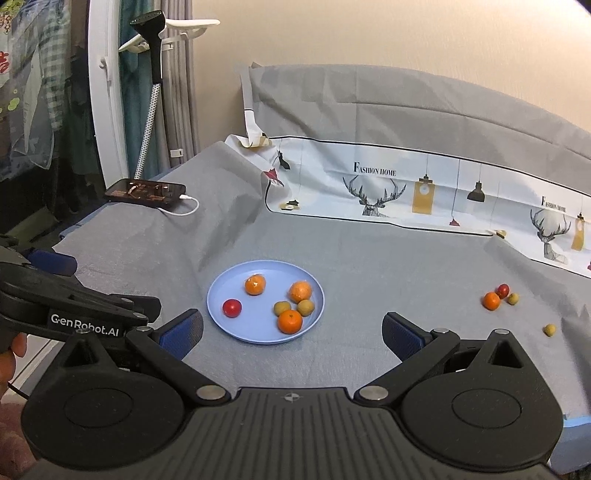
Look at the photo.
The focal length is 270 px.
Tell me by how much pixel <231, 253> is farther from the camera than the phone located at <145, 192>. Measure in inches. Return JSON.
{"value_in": 5.1}

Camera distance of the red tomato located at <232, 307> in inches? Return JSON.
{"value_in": 17.4}

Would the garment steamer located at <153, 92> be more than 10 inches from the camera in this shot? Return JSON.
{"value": true}

